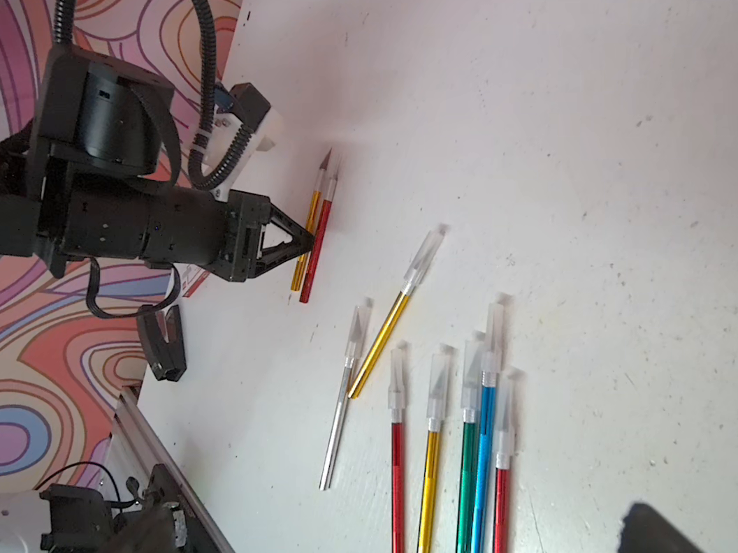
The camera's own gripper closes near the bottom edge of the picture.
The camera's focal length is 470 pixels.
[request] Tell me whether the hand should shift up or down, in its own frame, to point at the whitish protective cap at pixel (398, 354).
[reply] Shift down.
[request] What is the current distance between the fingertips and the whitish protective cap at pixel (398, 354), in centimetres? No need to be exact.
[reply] Approximately 26 cm.
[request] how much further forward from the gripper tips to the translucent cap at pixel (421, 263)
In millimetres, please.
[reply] I'd say 260 mm.
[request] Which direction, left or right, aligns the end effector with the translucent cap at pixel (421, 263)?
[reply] Pretty sure it's right.
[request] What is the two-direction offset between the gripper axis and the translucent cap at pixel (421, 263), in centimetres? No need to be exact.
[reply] Move the gripper 1 cm to the right and 7 cm down.
